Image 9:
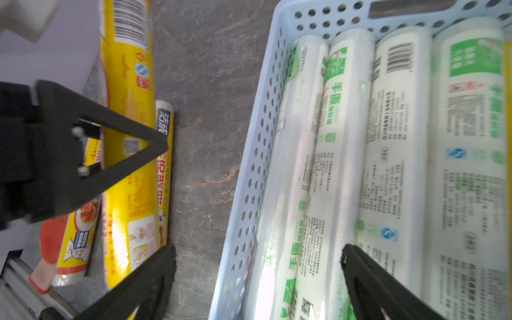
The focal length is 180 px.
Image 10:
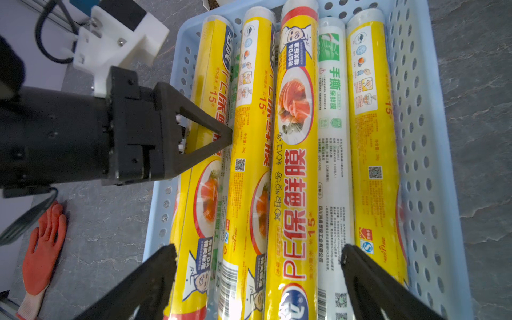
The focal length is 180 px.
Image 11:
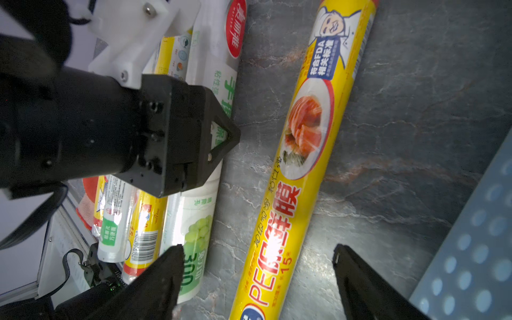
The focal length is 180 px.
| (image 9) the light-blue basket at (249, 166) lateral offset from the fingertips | 0.8 cm to the left |
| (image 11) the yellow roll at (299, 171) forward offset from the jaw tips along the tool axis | 4.8 cm |
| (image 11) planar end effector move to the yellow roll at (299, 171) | 3.0 cm to the right and 2.2 cm up |
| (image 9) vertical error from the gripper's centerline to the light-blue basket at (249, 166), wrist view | 0.4 cm up |
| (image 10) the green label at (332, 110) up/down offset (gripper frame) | 4.6 cm up |
